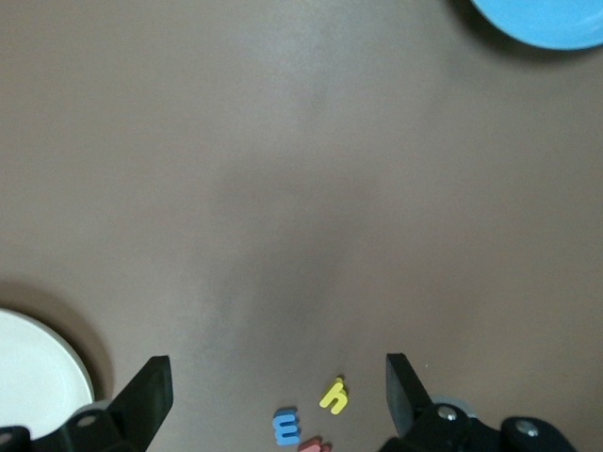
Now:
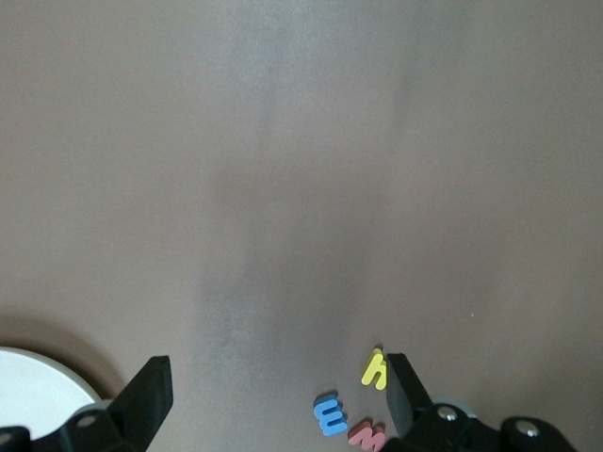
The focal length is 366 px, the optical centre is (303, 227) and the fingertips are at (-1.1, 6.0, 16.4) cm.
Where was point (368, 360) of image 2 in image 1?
[329, 386]
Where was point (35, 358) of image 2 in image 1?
[36, 325]
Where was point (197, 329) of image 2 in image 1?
[187, 328]
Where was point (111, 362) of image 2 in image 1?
[104, 343]
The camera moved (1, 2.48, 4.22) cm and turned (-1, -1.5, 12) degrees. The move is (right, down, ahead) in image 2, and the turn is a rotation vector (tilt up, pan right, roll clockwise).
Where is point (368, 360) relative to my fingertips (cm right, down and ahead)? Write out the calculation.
Same point in image 1: (329, 386)
Lens distortion: small
Without the rotation = (329, 386) rotated by (1, 1.5, -12) degrees = (370, 369)
Shift in y = 369 - 360 = 9 px, too small to triangulate
Depth ≈ 32.8 cm
Right of the camera = (x - centre x) · depth / focal length = (368 - 303) · 32.8 / 366 = 5.8 cm
Down from the camera = (y - centre y) · depth / focal length = (360 - 227) · 32.8 / 366 = 11.9 cm
From the fingertips = (right, down, depth) - fingertips = (5.8, 11.9, 32.8) - (-1.1, 6.0, 16.4) = (6.9, 5.9, 16.4) cm
Would the fingertips close on that exact spot? no
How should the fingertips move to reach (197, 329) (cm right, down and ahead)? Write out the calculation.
Same point in image 1: (187, 328)
Lens distortion: small
Without the rotation = (187, 328) rotated by (1, 1.5, -12) degrees = (220, 341)
Shift in x = 220 - 197 = 23 px
Pixels from centre = 220 - 303 = -83 px
Depth = (focal length · move right - pixels from centre · move ahead) / shift = (366 · 1 - (-83) · 4.22) / 23 = (366 - (-350.26)) / 23 = 716.26 / 23 = 31.1 cm
Right of the camera = (x - centre x) · depth / focal length = (197 - 303) · 31.1 / 366 = -9.0 cm
Down from the camera = (y - centre y) · depth / focal length = (329 - 227) · 31.1 / 366 = 8.7 cm
From the fingertips = (right, down, depth) - fingertips = (-9.0, 8.7, 31.1) - (-1.1, 6.0, 16.4) = (-7.9, 2.7, 14.7) cm
Would the fingertips close on that exact spot? no
